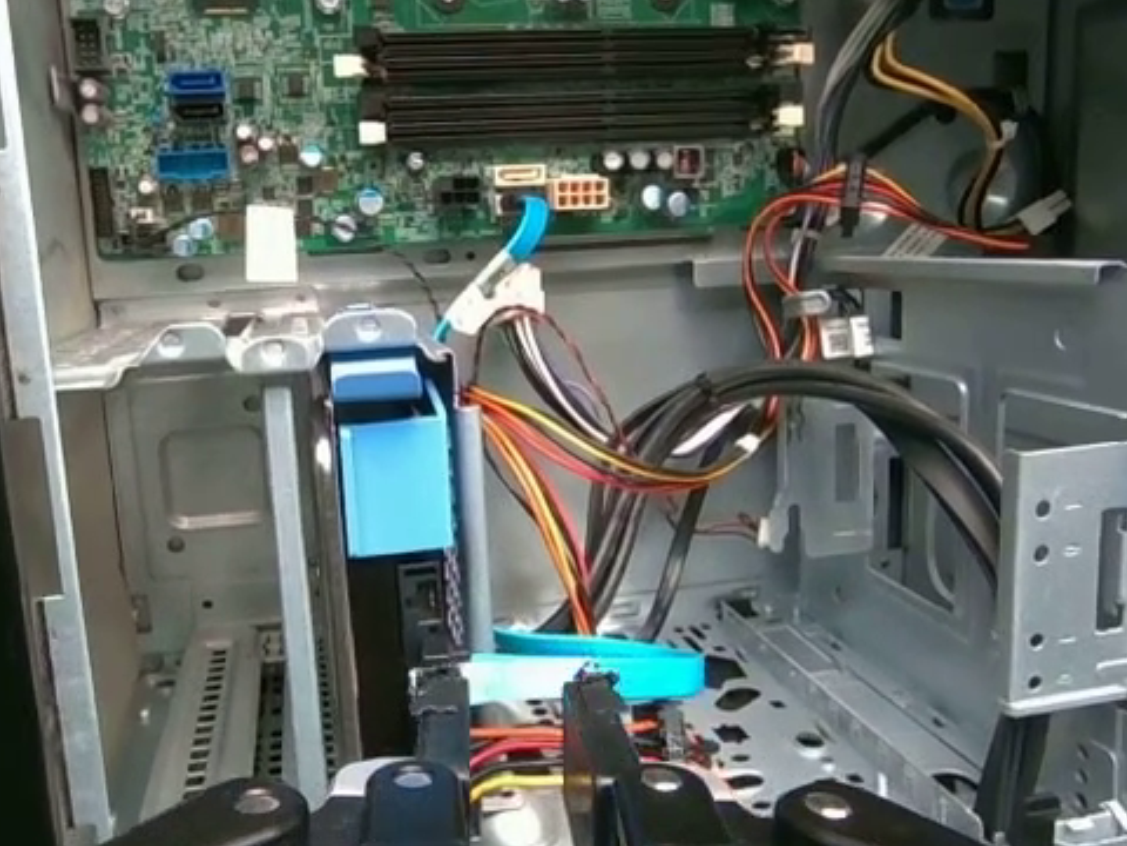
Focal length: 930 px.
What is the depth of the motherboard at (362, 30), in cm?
30.6
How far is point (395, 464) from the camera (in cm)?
18.1
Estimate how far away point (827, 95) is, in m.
0.326
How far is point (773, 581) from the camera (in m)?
0.367
